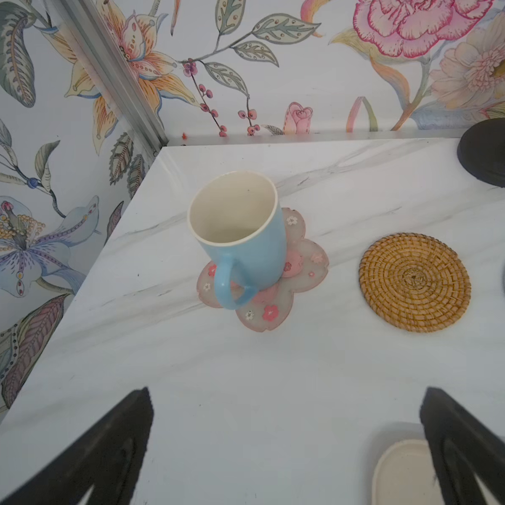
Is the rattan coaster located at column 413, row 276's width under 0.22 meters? Yes
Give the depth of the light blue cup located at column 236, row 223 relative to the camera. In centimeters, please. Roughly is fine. It's roughly 31 centimeters from the lens.
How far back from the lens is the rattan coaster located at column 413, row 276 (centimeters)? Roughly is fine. 30 centimeters or so.
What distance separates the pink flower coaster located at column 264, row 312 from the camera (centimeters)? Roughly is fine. I'd estimate 30 centimeters.
